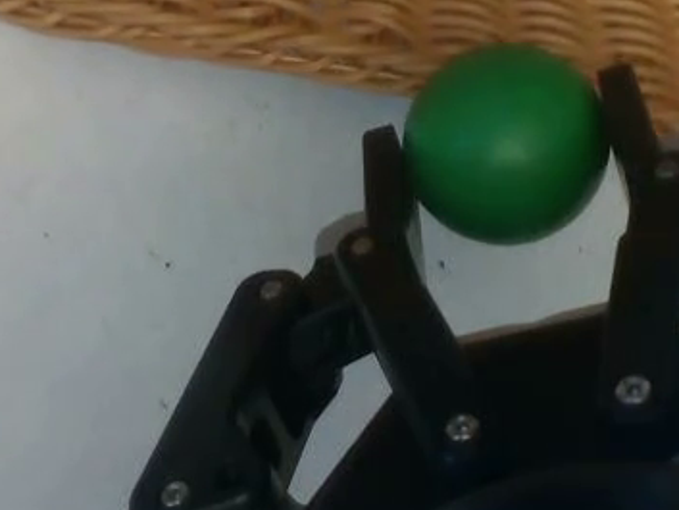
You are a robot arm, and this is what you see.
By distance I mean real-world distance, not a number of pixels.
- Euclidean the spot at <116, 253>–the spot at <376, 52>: 6.0 in
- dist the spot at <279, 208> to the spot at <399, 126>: 2.0 in
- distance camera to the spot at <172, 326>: 16.9 in
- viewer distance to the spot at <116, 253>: 16.3 in
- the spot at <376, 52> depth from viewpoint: 11.8 in
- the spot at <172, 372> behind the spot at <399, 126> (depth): 2.5 in
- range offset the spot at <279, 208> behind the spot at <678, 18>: 2.8 in
